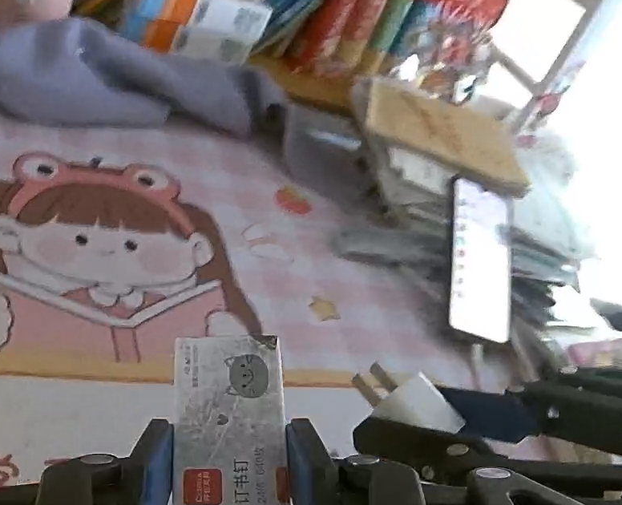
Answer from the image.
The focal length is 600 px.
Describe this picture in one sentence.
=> Grippers hold a small box and a white plug over a desk with a pink cartoon cover, with books, a stack of papers and a lit phone behind them.
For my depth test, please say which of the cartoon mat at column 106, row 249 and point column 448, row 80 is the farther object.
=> Point column 448, row 80
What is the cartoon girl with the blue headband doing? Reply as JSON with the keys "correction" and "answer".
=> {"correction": "The headband is pinkish red, not blue.", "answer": "She is holding an open book."}
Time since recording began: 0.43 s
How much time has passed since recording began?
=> 0.43 s
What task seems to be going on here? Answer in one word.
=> Grasping
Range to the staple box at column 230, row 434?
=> About 13.4cm
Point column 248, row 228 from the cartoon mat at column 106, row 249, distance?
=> About 13.7cm
